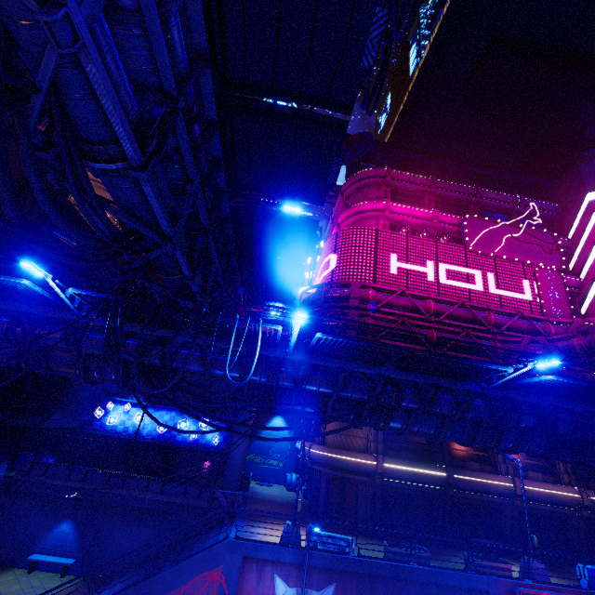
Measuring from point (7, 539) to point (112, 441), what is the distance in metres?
8.89

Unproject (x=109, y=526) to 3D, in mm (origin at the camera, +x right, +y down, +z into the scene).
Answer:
(-11747, 14299, 18562)

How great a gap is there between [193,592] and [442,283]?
2607 cm

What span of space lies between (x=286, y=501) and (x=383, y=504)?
8461mm

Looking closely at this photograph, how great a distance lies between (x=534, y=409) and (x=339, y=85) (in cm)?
1449

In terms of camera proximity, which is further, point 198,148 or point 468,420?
point 468,420

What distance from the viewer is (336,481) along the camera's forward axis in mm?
22422

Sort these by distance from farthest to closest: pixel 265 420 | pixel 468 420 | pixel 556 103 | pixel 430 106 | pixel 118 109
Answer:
pixel 430 106, pixel 556 103, pixel 265 420, pixel 468 420, pixel 118 109

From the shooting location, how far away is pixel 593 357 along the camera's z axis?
61.1ft

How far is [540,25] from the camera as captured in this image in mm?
43000

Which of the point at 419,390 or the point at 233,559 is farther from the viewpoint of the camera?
the point at 233,559

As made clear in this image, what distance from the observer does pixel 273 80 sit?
893 cm

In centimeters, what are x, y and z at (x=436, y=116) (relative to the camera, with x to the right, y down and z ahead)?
(2660, -3461, 5694)

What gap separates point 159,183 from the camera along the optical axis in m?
7.45

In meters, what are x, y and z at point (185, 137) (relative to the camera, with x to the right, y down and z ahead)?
(-2.94, -4.21, 7.82)

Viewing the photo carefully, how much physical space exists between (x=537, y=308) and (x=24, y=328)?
1375 inches

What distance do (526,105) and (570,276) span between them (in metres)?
32.0

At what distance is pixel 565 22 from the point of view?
4234 cm

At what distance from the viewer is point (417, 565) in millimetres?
14547

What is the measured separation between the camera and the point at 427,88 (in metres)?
55.1

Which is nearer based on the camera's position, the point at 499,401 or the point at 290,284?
the point at 499,401

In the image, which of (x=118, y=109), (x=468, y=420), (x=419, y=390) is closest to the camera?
(x=118, y=109)

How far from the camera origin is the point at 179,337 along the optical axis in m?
10.7
